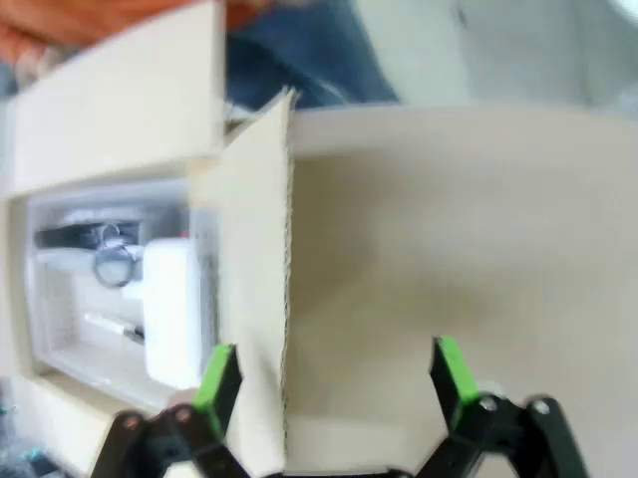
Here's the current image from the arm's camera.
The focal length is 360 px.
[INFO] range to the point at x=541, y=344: 0.27m
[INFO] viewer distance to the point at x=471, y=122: 0.28m
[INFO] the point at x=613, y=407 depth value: 0.24m
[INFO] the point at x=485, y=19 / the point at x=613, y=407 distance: 1.29m
